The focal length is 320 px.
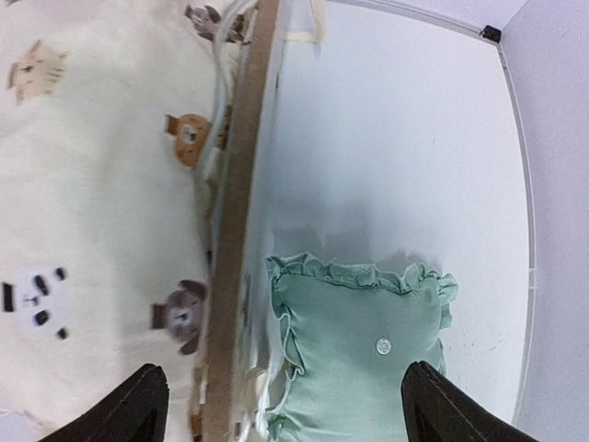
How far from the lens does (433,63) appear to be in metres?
0.343

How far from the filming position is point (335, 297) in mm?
236

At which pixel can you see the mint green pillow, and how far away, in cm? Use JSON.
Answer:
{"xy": [368, 359], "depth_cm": 21.5}

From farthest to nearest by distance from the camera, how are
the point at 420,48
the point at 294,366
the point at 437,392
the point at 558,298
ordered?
the point at 420,48 → the point at 558,298 → the point at 294,366 → the point at 437,392

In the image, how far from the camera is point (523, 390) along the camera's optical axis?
26.9 cm

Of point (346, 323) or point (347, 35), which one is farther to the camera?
point (347, 35)

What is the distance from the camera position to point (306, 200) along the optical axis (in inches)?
11.69

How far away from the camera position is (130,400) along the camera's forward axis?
0.238 ft

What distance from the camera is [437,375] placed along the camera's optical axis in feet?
0.259

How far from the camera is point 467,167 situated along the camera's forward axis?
31.7cm

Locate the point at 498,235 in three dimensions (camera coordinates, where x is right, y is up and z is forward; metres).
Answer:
(0.237, -0.015, 0.304)

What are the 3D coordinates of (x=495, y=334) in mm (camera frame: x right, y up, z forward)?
(228, -124, 282)

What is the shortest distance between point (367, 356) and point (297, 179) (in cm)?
17.2

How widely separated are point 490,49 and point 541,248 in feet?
0.983

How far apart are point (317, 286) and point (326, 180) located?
0.109 metres

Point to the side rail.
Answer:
[235,230]

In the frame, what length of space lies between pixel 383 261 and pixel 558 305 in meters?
0.235

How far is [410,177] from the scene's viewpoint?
309mm

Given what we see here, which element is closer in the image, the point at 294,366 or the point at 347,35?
the point at 294,366
